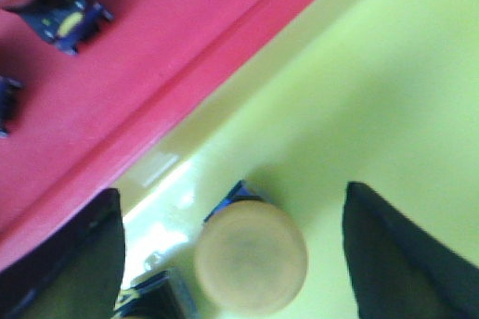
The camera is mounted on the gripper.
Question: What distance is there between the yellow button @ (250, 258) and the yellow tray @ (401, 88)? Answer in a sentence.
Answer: They're about 12.4 cm apart.

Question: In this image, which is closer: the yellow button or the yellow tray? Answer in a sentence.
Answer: The yellow button sits closer.

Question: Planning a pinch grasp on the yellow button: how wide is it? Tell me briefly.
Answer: The yellow button: about 3.8 cm.

